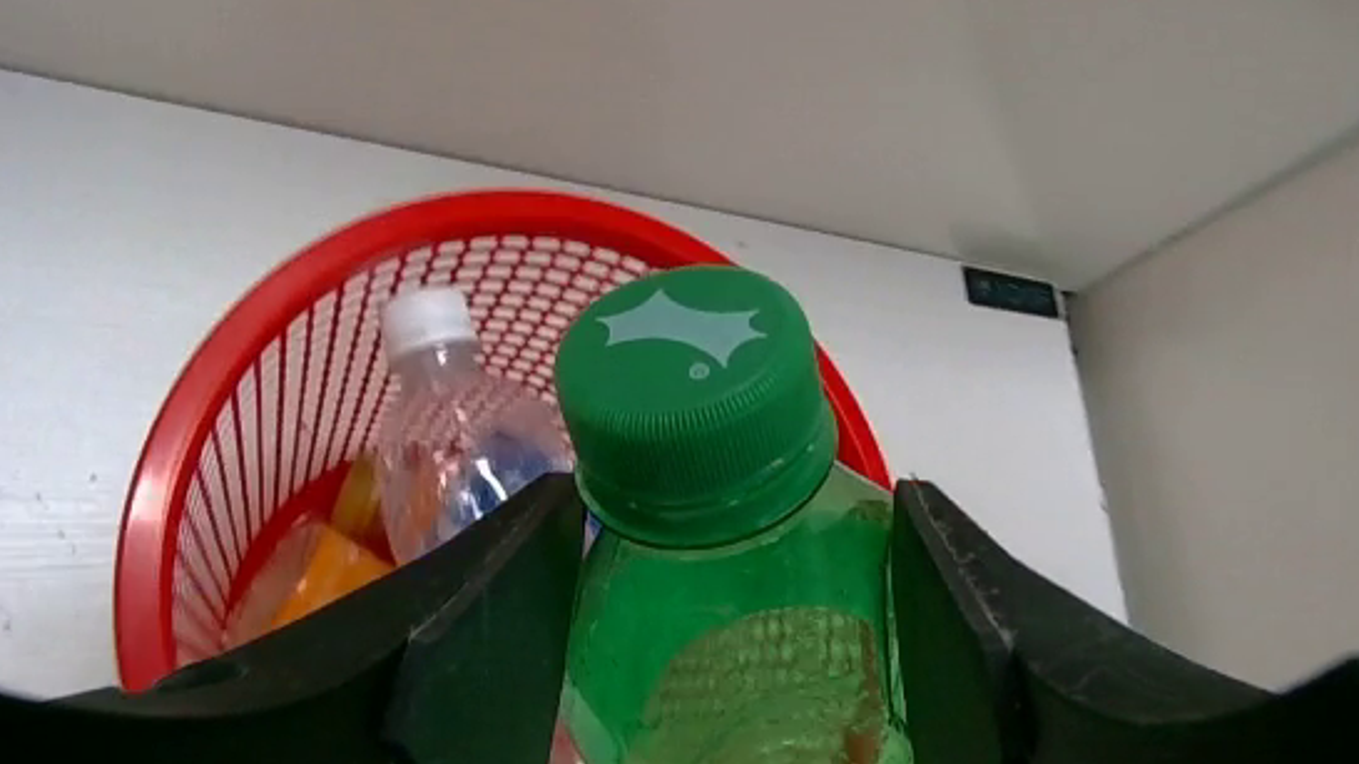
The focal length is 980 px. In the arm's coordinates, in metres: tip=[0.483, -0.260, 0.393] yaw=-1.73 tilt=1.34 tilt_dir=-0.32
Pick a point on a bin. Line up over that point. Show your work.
Bin: at (242, 406)
Where the gripper would land: (735, 500)
Error right in the picture ≈ -0.056 m
Error up in the picture ≈ 0.068 m
Picture right, in the arm's axes = (cos(yaw), sin(yaw)) = (cos(-1.73), sin(-1.73)) = (-0.159, -0.987)
Picture up, in the arm's axes = (-sin(yaw), cos(yaw)) = (0.987, -0.159)
Move = error right × picture right + error up × picture up = -0.056 × (-0.159, -0.987) + 0.068 × (0.987, -0.159) = (0.076, 0.044) m
Target = tip + move = (0.483, -0.260) + (0.076, 0.044) = (0.559, -0.216) m
Length of the move = √(0.076² + 0.044²) = 0.088 m
Lined up to begin with (within 0.02 m)? 0.088 ≥ 0.02, so no
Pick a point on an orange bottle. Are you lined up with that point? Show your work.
Orange bottle: at (312, 576)
Where the gripper would land: (735, 500)
Error right in the picture ≈ -0.009 m
Error up in the picture ≈ 0.044 m, ignoring height (the point only appears below the landing spot because of the viewpoint)
Picture right, in the arm's axes = (cos(yaw), sin(yaw)) = (cos(-1.73), sin(-1.73)) = (-0.159, -0.987)
Picture up, in the arm's axes = (-sin(yaw), cos(yaw)) = (0.987, -0.159)
Move = error right × picture right + error up × picture up = -0.009 × (-0.159, -0.987) + 0.044 × (0.987, -0.159) = (0.045, 0.002) m
Target = tip + move = (0.483, -0.260) + (0.045, 0.002) = (0.528, -0.258) m
Length of the move = √(0.045² + 0.002²) = 0.045 m
Lined up (within 0.02 m)? 0.045 ≥ 0.02, so no
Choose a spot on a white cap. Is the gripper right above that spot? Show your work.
White cap: at (429, 322)
Where the gripper would land: (735, 500)
Error right in the picture ≈ -0.004 m
Error up in the picture ≈ 0.114 m
Picture right, in the arm's axes = (cos(yaw), sin(yaw)) = (cos(-1.73), sin(-1.73)) = (-0.159, -0.987)
Picture up, in the arm's axes = (-sin(yaw), cos(yaw)) = (0.987, -0.159)
Move = error right × picture right + error up × picture up = -0.004 × (-0.159, -0.987) + 0.114 × (0.987, -0.159) = (0.113, -0.014) m
Target = tip + move = (0.483, -0.260) + (0.113, -0.014) = (0.596, -0.274) m
Length of the move = √(0.113² + (-0.014)²) = 0.114 m
Lined up (within 0.02 m)? 0.114 ≥ 0.02, so no
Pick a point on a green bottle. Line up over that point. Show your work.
Green bottle: at (740, 680)
Where the gripper would land: (735, 500)
Error right in the picture ≈ -0.004 m
Error up in the picture ≈ -0.028 m
Picture right, in the arm's axes = (cos(yaw), sin(yaw)) = (cos(-1.73), sin(-1.73)) = (-0.159, -0.987)
Picture up, in the arm's axes = (-sin(yaw), cos(yaw)) = (0.987, -0.159)
Move = error right × picture right + error up × picture up = -0.004 × (-0.159, -0.987) + (-0.028) × (0.987, -0.159) = (-0.027, 0.008) m
Target = tip + move = (0.483, -0.260) + (-0.027, 0.008) = (0.456, -0.252) m
Length of the move = √((-0.027)² + 0.008²) = 0.028 m
Lined up to begin with (within 0.02 m)? 0.028 ≥ 0.02, so no
